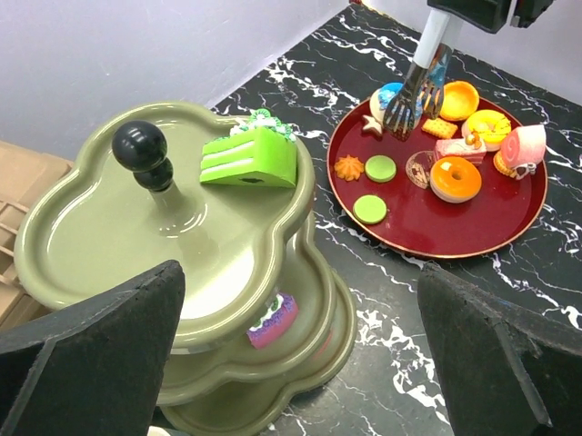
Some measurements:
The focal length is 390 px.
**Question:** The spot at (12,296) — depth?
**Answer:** 32.1 cm

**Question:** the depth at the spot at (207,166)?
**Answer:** 28.4 cm

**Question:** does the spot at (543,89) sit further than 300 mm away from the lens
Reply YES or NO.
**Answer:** YES

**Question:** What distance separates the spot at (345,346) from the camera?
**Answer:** 44.4 cm

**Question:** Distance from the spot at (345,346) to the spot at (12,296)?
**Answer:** 32.3 cm

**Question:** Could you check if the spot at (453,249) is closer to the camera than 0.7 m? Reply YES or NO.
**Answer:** YES

